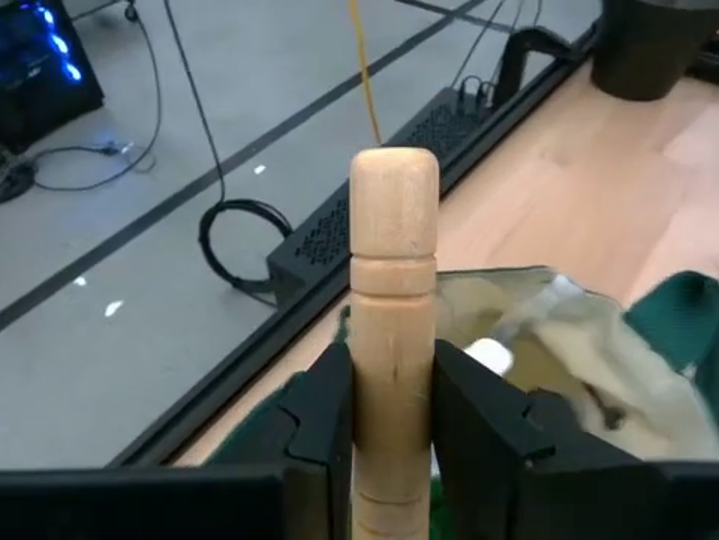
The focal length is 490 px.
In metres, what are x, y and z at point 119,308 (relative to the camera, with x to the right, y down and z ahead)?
(-0.713, 0.113, 1.399)

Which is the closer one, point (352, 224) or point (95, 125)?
point (352, 224)

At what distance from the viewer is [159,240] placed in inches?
61.89

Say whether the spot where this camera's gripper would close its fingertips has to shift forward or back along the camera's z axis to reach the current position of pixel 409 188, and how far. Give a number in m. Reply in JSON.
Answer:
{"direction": "back", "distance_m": 0.019}

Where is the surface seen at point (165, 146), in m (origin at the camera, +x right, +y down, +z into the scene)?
(-0.779, -0.495, 1.909)

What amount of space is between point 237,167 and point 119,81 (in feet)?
3.086

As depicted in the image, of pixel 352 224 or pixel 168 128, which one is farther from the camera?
pixel 168 128

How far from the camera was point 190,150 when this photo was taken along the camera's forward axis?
188.3 cm

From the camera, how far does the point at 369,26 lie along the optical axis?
2547 millimetres

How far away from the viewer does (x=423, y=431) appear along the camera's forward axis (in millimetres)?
98

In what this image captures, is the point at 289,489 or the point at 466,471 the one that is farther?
the point at 466,471

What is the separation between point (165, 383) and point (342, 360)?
4.218 feet

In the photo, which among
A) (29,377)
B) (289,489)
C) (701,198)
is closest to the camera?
(289,489)

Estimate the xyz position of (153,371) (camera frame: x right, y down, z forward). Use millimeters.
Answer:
(-551, 270, 1266)

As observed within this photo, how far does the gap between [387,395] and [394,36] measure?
8.751 feet

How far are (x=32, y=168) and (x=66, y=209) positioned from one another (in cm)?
32.4

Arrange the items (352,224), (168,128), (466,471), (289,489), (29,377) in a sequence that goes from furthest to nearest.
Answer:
(168,128), (29,377), (352,224), (466,471), (289,489)

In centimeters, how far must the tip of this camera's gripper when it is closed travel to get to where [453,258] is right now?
28.0

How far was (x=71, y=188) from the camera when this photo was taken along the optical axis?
175.1 cm

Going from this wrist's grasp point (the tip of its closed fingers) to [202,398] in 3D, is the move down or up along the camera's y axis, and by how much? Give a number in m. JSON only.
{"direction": "down", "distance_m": 0.057}

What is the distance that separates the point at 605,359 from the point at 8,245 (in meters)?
1.898

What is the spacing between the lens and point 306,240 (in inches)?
30.27

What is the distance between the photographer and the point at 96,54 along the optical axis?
2.409 m

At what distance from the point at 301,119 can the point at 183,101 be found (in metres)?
0.562

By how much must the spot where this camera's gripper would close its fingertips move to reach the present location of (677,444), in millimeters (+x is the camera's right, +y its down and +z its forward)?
(96, 35, 47)

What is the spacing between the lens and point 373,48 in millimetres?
2395

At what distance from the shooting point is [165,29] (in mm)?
2563
